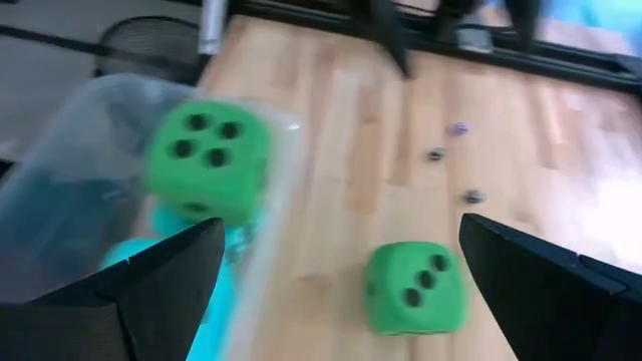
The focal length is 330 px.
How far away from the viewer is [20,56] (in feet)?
4.96

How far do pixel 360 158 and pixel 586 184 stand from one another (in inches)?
13.09

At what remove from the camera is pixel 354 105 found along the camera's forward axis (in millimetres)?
491

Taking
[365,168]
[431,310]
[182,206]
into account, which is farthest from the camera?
[365,168]

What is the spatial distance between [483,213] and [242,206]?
328 mm

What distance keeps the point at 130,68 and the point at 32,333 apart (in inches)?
50.76

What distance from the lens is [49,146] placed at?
0.787 ft

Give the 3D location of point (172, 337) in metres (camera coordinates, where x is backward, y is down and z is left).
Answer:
(-0.075, 0.037, 0.034)

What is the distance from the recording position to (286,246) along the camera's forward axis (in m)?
0.37

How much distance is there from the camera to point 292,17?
56.2cm

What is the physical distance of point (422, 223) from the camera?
40.7cm

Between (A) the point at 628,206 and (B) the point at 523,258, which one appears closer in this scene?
(B) the point at 523,258

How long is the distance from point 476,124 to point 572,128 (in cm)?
16.5

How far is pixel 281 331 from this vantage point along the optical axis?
1.083 ft

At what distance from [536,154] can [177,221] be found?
495 mm

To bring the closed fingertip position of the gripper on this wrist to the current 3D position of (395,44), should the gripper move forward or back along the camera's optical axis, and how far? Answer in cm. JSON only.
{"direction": "forward", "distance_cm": 9.2}

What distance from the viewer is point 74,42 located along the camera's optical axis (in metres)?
1.59

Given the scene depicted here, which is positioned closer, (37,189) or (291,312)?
(37,189)

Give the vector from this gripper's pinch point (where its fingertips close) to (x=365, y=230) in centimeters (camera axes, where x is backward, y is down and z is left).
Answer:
(-28.5, 4.4, -4.5)

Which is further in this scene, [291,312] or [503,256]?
[291,312]

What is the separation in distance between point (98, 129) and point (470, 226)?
11.83 inches

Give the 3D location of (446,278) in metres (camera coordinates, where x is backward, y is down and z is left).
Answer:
(-0.294, 0.090, -0.116)

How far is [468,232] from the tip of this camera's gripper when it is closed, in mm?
37

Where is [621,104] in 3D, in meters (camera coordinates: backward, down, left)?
(-0.561, -0.128, -0.524)

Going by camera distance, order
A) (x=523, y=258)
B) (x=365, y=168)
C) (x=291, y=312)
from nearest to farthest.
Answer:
(x=523, y=258) < (x=291, y=312) < (x=365, y=168)

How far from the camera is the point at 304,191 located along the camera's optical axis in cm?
41.1

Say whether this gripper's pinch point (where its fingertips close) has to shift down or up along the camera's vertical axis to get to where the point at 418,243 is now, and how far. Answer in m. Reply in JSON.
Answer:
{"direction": "down", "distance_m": 0.043}
